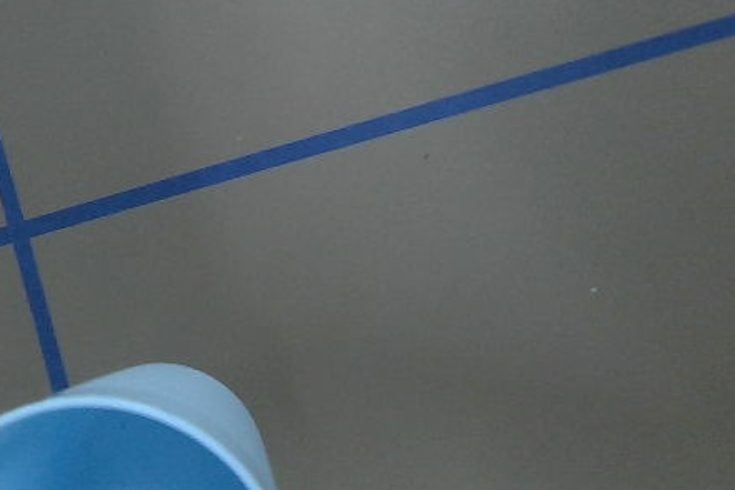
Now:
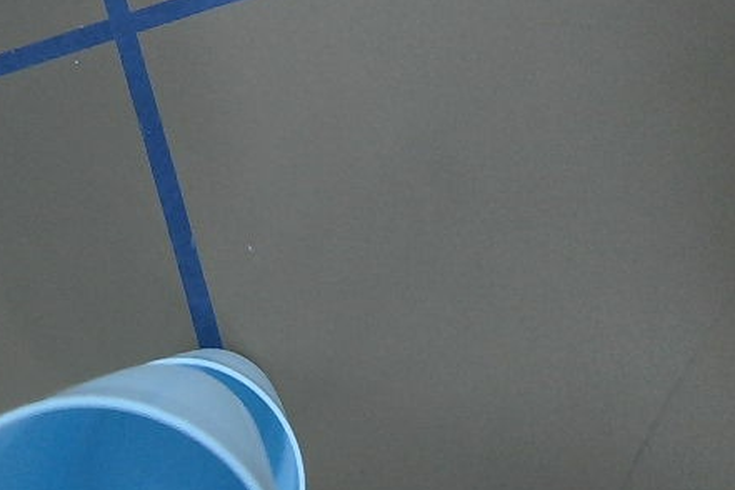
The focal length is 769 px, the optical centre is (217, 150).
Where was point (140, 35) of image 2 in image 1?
[33, 241]
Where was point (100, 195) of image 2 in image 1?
[0, 374]
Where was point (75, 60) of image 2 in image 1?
out of view
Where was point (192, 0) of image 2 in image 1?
[75, 213]
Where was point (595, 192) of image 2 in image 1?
[401, 391]
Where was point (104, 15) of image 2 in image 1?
[3, 222]
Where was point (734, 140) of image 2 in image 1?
[517, 353]
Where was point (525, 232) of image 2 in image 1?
[342, 422]
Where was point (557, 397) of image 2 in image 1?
out of view
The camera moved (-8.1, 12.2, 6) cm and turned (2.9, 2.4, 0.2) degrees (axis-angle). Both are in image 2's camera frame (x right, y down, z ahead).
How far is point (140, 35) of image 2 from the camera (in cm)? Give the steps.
In image 1: (33, 241)
Lens distortion: small
Corrected for the turn = (33, 241) rotated by (-2.9, -2.4, -0.2) degrees = (-3, 283)
Parallax in y = 283 - 35 = 248 px
Pixels from centre = 283 - 150 = 133 px
Depth = (focal length × move down - pixels from centre × move ahead) / parallax = (769 × 12.2 - 133 × 6) / 248 = (9381.8 - 798) / 248 = 8583.8 / 248 = 34.6 cm
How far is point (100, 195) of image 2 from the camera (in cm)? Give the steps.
In image 1: (0, 374)
Lens distortion: small
Corrected for the turn = (0, 374) rotated by (-2.9, -2.4, -0.2) degrees = (-38, 421)
Parallax in y = 421 - 195 = 226 px
Pixels from centre = 421 - 150 = 271 px
Depth = (focal length × move down - pixels from centre × move ahead) / parallax = (769 × 12.2 - 271 × 6) / 226 = (9381.8 - 1626) / 226 = 7755.8 / 226 = 34.3 cm
